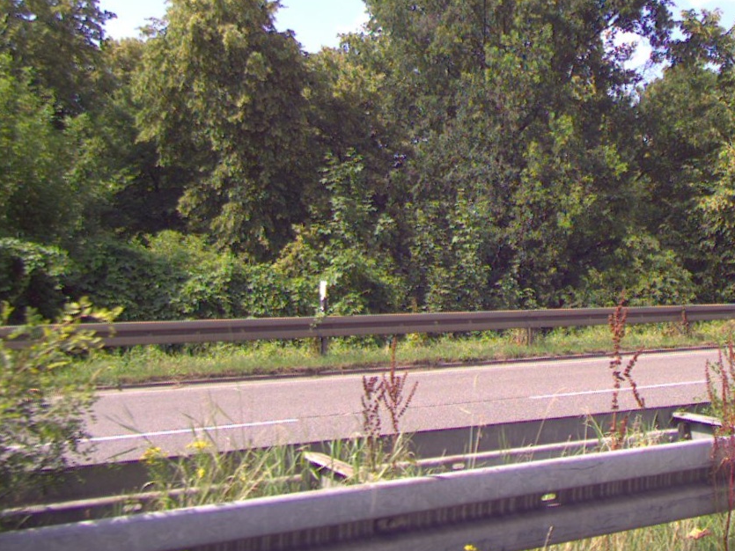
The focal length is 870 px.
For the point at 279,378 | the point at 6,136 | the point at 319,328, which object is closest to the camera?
the point at 279,378

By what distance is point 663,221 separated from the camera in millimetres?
30214

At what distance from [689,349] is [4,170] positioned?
41.7 feet

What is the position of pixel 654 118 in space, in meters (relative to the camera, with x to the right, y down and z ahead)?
(10.44, -5.47, 30.48)

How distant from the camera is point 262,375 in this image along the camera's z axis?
1255cm

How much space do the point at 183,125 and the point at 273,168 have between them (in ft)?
10.9

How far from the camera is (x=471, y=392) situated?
33.4ft

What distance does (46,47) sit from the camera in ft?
135

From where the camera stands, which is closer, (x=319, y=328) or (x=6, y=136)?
(x=319, y=328)

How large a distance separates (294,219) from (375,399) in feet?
66.5

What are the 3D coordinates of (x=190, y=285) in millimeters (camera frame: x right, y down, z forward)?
(-3246, 172, 16510)

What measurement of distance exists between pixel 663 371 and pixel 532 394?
3009 mm

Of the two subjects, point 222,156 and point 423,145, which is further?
point 423,145

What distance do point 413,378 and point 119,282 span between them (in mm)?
7232

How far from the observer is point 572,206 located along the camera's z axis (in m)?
27.2

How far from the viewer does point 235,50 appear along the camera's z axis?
27489 mm

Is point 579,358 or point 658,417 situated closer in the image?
point 658,417

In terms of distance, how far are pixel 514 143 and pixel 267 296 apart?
15.0m

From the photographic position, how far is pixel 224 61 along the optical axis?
27.7 m

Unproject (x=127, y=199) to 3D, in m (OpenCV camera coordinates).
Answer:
(-8.82, -2.75, 33.07)

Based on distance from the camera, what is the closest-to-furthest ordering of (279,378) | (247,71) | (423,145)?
1. (279,378)
2. (247,71)
3. (423,145)

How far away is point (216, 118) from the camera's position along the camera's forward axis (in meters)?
27.8

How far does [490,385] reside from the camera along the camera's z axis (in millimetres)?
10752
